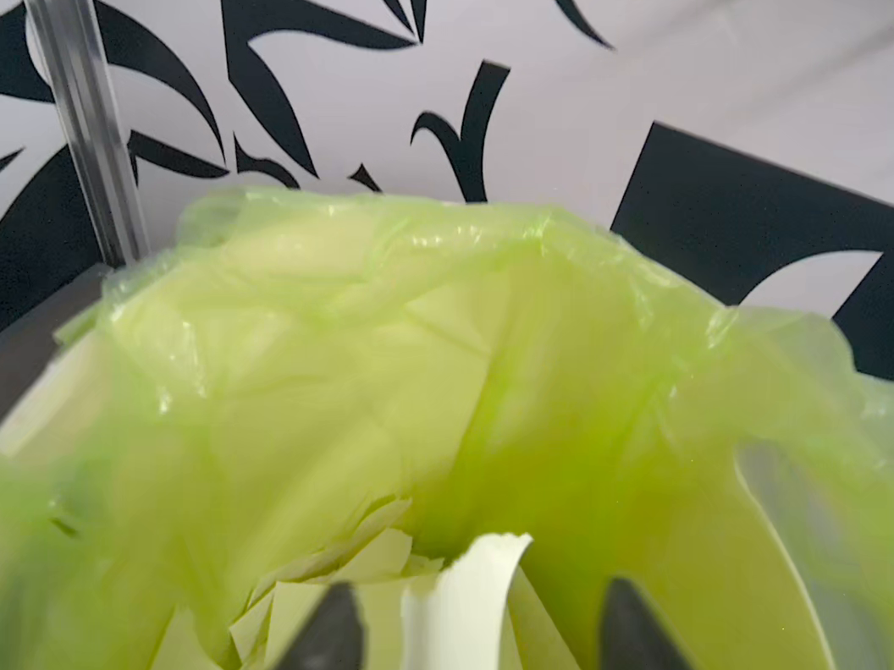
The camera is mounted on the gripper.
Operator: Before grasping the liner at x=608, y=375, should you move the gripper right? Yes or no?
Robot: yes
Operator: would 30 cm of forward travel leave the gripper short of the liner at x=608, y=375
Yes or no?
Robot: no
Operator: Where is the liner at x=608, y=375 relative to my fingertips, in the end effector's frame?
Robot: 6.1 cm right, 5.4 cm down, 14.4 cm forward
